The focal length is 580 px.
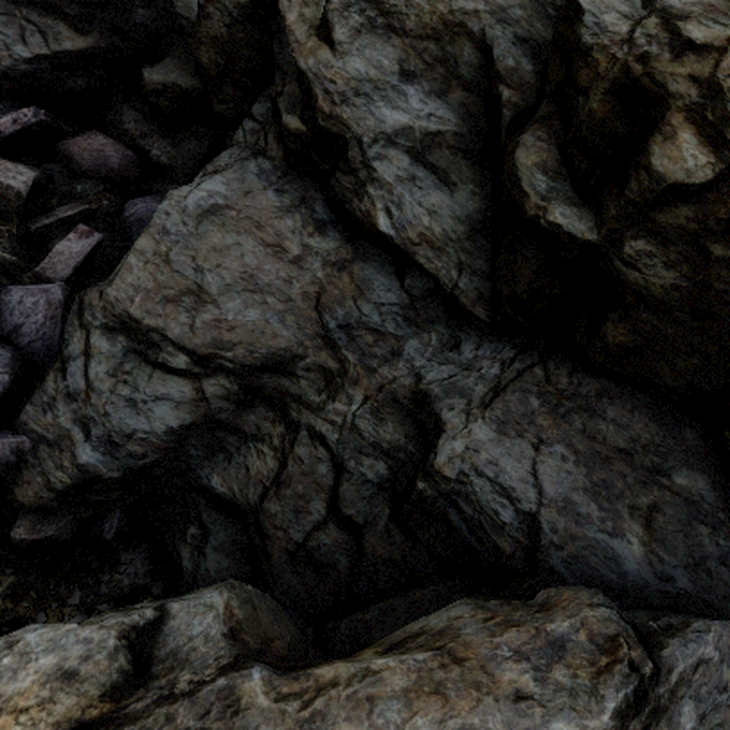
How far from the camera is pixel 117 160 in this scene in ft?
25.3

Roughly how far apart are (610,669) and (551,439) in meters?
1.78

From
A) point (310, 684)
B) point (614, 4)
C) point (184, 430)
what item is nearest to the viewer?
point (310, 684)

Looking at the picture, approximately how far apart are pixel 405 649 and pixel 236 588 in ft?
3.31

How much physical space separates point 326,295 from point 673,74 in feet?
11.4

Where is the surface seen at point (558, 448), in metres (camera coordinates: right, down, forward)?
(1.53, 0.63, 4.47)

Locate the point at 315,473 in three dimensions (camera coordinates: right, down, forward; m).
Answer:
(-0.38, 0.88, 5.20)

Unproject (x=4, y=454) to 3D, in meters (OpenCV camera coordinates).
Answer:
(-3.08, 0.70, 5.68)

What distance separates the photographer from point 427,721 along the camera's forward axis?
2787 millimetres

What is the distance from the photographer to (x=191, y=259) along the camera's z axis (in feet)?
18.6

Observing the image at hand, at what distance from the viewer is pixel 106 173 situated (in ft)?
25.3

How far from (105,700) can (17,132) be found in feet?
22.5

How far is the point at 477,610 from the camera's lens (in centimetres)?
355

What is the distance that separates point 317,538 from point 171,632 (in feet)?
6.31

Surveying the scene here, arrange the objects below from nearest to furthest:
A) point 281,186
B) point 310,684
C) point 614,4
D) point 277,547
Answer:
point 310,684
point 614,4
point 277,547
point 281,186

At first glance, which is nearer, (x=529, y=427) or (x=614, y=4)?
(x=614, y=4)

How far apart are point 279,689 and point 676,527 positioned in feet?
9.77

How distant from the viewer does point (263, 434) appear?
18.3ft

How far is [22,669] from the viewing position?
9.50 ft

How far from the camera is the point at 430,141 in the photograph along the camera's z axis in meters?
5.29

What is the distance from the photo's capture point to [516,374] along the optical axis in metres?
4.75

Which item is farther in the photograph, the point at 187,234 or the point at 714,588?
the point at 187,234

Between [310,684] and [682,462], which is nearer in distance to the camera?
[310,684]
